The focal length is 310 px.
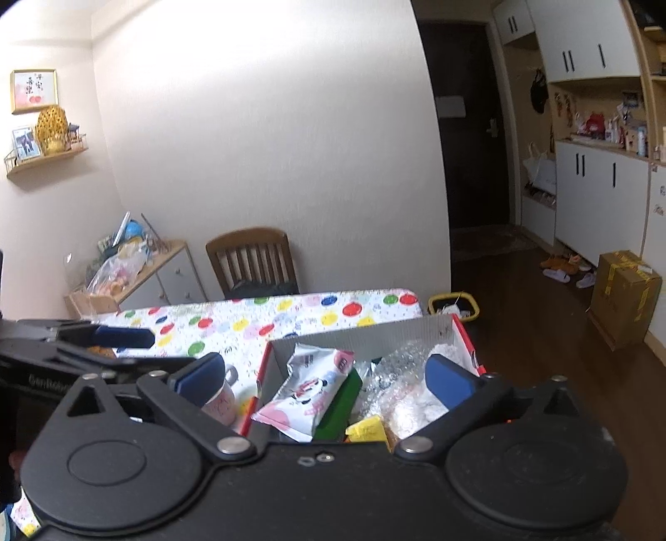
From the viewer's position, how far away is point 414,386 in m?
0.33

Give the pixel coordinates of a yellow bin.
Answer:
(454, 306)

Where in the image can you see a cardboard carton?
(624,296)

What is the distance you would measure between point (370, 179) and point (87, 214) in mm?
1342

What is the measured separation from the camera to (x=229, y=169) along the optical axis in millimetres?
1285

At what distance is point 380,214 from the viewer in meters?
1.33

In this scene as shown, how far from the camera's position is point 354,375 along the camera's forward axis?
376mm

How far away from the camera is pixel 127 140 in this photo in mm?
1219

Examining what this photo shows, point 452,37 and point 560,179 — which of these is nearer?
point 560,179

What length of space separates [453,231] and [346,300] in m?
2.44

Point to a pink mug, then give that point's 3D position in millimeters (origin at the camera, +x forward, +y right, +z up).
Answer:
(223, 402), at (415, -151, -173)

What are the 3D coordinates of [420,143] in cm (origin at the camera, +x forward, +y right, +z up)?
(117.4, 39.4, 59.1)

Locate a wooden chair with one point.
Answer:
(254, 260)

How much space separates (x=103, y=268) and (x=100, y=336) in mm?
1116

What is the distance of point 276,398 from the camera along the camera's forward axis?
0.35m

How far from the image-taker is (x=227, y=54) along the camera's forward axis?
40.70 inches

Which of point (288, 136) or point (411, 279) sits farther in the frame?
point (411, 279)

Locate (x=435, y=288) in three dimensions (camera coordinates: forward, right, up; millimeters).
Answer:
(1471, 538, -23)

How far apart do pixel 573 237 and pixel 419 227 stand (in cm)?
146.4

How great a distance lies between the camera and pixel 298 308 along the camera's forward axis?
720 mm

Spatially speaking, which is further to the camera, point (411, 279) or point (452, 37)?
point (452, 37)
